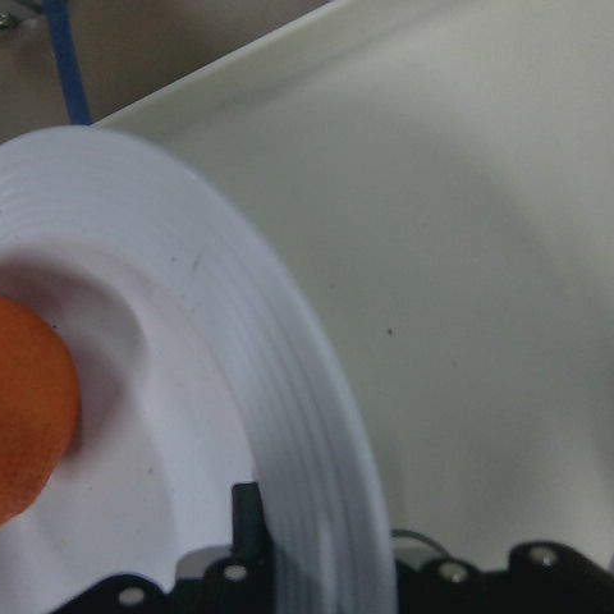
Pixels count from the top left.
the round white plate seen at [106, 242] horizontal side vs hand = left
the round white plate seen at [106, 242] vert. offset from the gripper's centerline, wrist cam (inches; positive means up) = 3
distance camera to the round white plate seen at [106, 242] (inches) = 6
